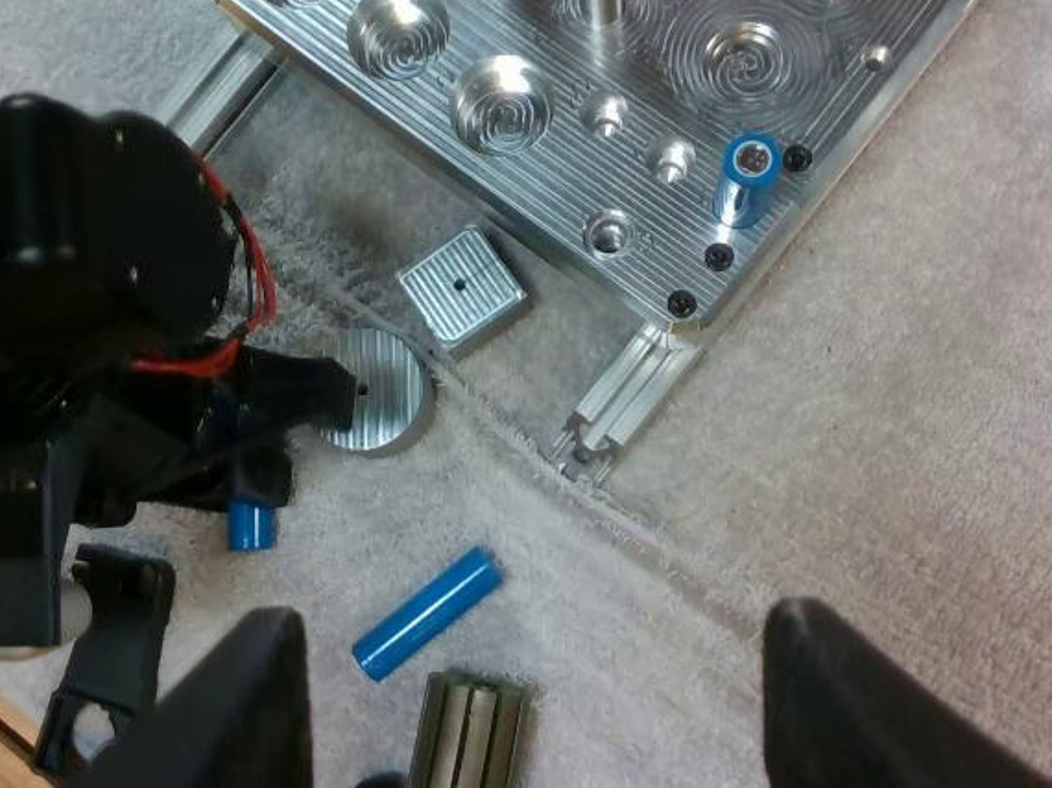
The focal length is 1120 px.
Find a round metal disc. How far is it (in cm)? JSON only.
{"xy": [373, 390], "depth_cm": 44.5}
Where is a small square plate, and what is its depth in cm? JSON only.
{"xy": [462, 288], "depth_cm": 44.8}
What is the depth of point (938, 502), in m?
0.437
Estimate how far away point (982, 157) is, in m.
0.459
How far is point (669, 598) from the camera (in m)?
0.443
